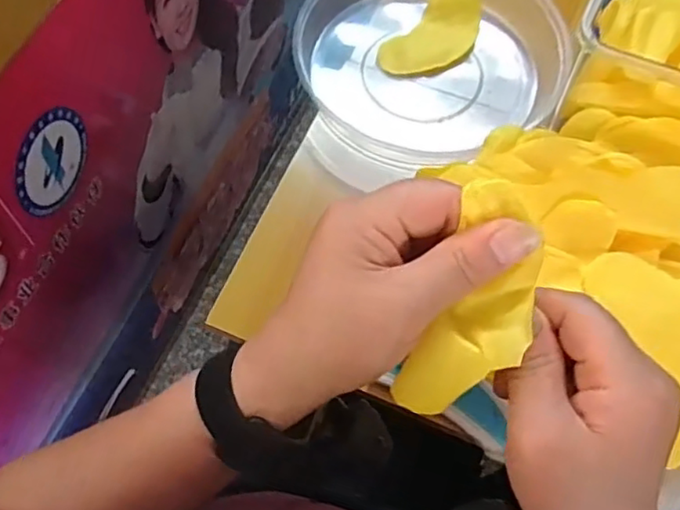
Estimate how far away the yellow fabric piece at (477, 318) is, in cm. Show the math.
Edge pixels: (512, 184), (433, 416)
Actual size ≈ 10.3 cm
Size in the image = √((512 - 433)² + (416 - 184)²) = 245 px
Focal length ≈ 620 px
Depth = focal length × actual size / size in the image = 620 × 10.3 / 245 = 26.1 cm
